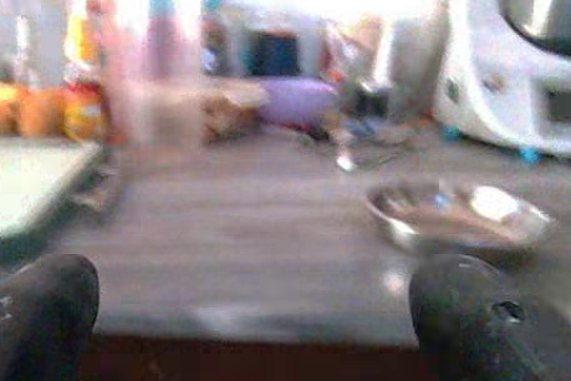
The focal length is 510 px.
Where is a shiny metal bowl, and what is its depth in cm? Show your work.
Pixel: (439, 217)
Opposite edges: (372, 213), (551, 227)
Span in the image = √((551 − 372)² + (227 − 213)²) = 180 px
Physical span ≈ 13.3 cm
Depth = focal length × physical span / span in the image = 510 × 13.3 / 180 = 37.7 cm
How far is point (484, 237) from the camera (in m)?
0.384
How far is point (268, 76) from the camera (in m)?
0.825
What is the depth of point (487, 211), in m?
0.399
